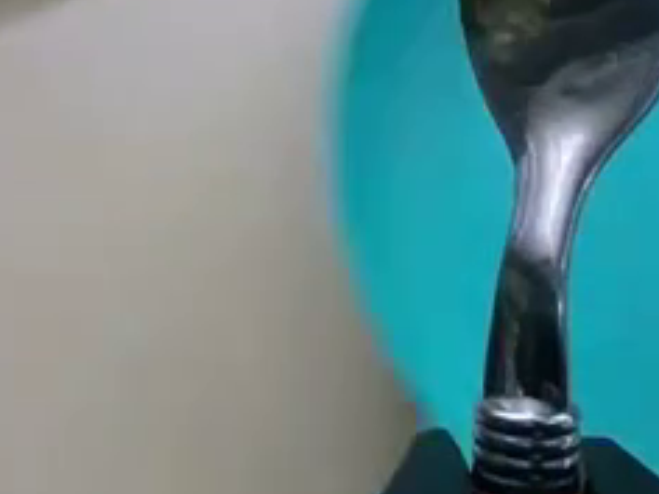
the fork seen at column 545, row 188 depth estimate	9.7cm
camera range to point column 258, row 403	21.5cm
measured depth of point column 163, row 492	20.6cm
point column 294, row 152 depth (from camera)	24.8cm
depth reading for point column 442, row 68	23.8cm
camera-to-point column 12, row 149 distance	25.1cm
